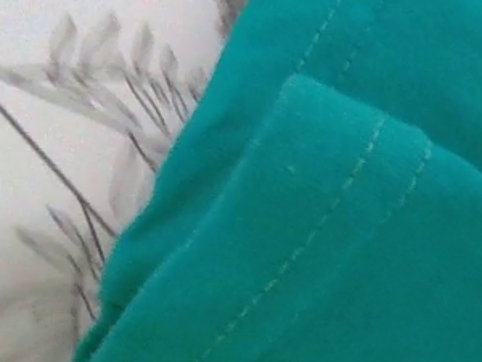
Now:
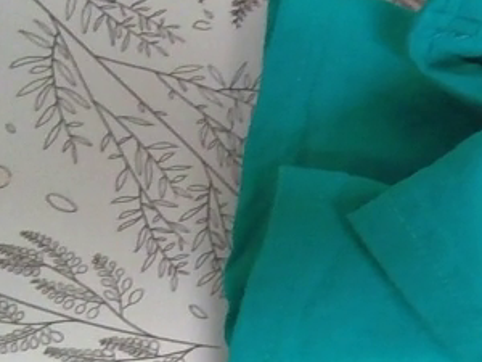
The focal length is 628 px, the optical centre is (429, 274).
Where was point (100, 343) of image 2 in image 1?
out of view
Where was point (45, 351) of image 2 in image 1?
out of view
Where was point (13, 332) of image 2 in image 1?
out of view
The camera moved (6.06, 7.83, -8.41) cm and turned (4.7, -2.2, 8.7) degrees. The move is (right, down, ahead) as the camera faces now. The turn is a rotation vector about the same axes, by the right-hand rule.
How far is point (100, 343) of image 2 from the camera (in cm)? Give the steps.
In image 1: out of view, so can't triangulate
Depth: about 17.2 cm
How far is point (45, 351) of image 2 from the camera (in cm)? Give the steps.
In image 1: out of view, so can't triangulate
Depth: about 16.7 cm
